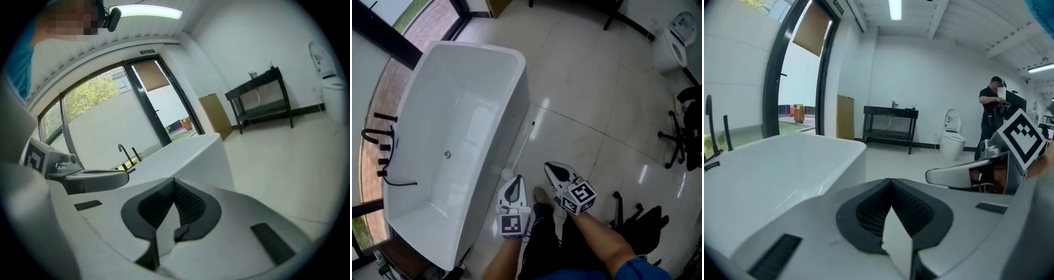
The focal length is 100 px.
Question: Depth reading at the spot at pixel (891, 142)?
Answer: 2.37 meters

Question: Please report the distance between the lens and the spot at pixel (878, 88).
Answer: 2.04 meters

Question: Range to the spot at pixel (892, 80)?
Answer: 1.93 meters

Question: Under 0.8 meters from the camera, the spot at pixel (901, 79)? Return a boolean.
Answer: false

Question: How far do you reckon the spot at pixel (878, 88) is from the spot at pixel (901, 79)?
Answer: 0.57 meters

Question: What's the camera's distance to the spot at pixel (880, 167)?
Answer: 1.39 meters

Question: The spot at pixel (967, 155) is how far from the spot at pixel (880, 167)?
Answer: 2.11 meters

Question: In this photo, does the spot at pixel (967, 155) lie less than 4.3 meters from the point the shot was taken from? Return a boolean.
Answer: true

